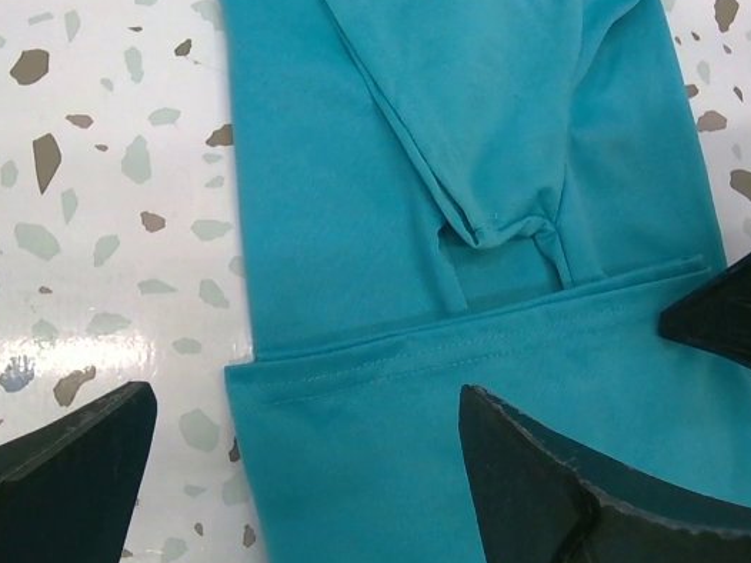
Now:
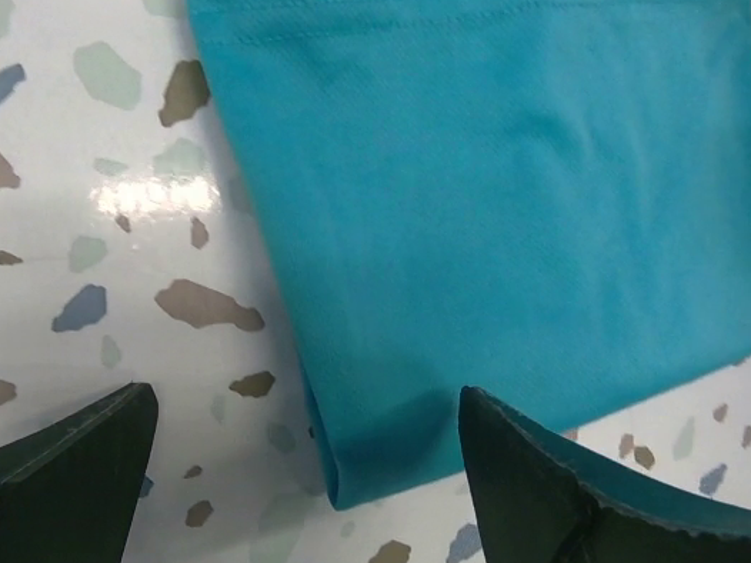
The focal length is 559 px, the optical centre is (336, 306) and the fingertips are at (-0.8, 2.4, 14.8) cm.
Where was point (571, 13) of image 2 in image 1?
[522, 360]
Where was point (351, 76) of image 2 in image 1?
[338, 419]
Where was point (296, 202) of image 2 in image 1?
[295, 517]
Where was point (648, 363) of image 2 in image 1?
out of view
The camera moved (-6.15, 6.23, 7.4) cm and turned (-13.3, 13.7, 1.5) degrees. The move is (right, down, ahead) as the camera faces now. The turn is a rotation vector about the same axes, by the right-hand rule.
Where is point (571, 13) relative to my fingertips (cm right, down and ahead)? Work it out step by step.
Match in image 1: (522, 360)
Lens distortion: small
Corrected for the turn = (522, 360) rotated by (13.3, -13.7, -1.5) degrees = (382, 227)
Shift in y = 227 - 13 = 214 px
Pixels from centre = 227 - 306 = -79 px
Depth = (focal length · move down - pixels from centre · move ahead) / shift = (559 · 6.23 - (-79) · 7.4) / 214 = (3482.57 - (-584.6)) / 214 = 4067.17 / 214 = 19.0 cm
Right of the camera ≈ 8.1 cm
Down from the camera ≈ -10.1 cm
From the fingertips = (right, down, depth) - fingertips = (8.1, -10.1, 19.0) - (-0.8, 2.4, 14.8) = (8.9, -12.5, 4.2) cm
Between the fingers? no
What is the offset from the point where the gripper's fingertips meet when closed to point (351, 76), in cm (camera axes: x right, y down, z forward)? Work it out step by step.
Match in image 1: (338, 419)
Lens distortion: small
Corrected for the turn = (338, 419) rotated by (13.3, -13.7, -1.5) degrees = (204, 290)
Shift in y = 290 - 76 = 214 px
Pixels from centre = 290 - 306 = -16 px
Depth = (focal length · move down - pixels from centre · move ahead) / shift = (559 · 6.23 - (-16) · 7.4) / 214 = (3482.57 - (-118.4)) / 214 = 3600.97 / 214 = 16.8 cm
Right of the camera = (x - centre x) · depth / focal length = (351 - 336) · 16.8 / 559 = 0.5 cm
Down from the camera = (y - centre y) · depth / focal length = (76 - 306) · 16.8 / 559 = -6.9 cm
From the fingertips = (right, down, depth) - fingertips = (0.5, -6.9, 16.8) - (-0.8, 2.4, 14.8) = (1.3, -9.3, 2.0) cm
Between the fingers? no
